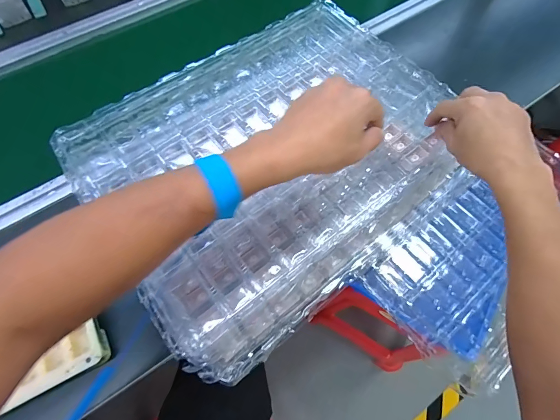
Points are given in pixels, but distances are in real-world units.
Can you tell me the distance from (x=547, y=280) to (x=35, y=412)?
1.762ft

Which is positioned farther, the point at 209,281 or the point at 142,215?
the point at 209,281

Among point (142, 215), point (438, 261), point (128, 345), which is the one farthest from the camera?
point (438, 261)

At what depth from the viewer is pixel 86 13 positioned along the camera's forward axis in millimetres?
704

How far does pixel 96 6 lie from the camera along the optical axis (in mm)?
704

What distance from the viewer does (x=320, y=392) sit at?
1034 mm

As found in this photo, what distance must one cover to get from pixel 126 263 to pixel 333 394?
105.6 centimetres

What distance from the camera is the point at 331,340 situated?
1.081 metres

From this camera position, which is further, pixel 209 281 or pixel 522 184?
pixel 209 281

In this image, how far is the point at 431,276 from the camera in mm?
596

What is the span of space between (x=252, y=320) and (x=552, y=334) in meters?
0.286

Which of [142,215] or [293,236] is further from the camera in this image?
[293,236]

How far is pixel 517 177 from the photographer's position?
288 mm

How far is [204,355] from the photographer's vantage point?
13.77 inches

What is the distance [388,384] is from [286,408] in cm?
35.3

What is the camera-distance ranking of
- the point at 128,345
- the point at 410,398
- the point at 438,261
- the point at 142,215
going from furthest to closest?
the point at 410,398 → the point at 438,261 → the point at 128,345 → the point at 142,215

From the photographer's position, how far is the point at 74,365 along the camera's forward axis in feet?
1.213

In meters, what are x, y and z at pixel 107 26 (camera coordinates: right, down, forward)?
(-0.387, -0.411, 0.681)

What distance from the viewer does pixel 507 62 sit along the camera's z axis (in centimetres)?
70.4

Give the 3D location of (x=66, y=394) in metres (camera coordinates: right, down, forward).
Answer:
(-0.256, 0.221, 0.367)

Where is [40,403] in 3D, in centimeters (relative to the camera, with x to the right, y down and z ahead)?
(-27.9, 22.5, 35.7)

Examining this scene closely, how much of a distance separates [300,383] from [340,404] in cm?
14.9

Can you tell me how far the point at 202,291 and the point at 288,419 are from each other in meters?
0.809
